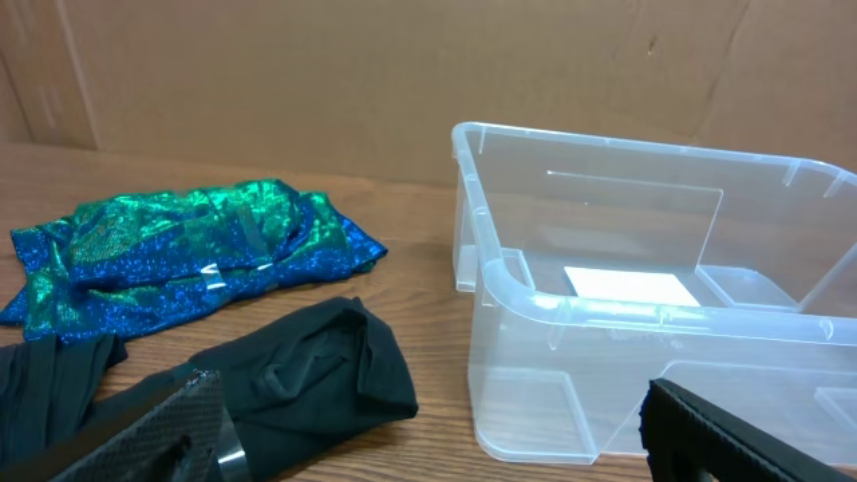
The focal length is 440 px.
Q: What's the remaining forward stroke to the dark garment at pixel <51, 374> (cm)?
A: about 12 cm
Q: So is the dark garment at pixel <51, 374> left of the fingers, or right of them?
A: left
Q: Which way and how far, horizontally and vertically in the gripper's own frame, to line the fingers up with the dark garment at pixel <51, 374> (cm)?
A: 22 cm left, then 11 cm down
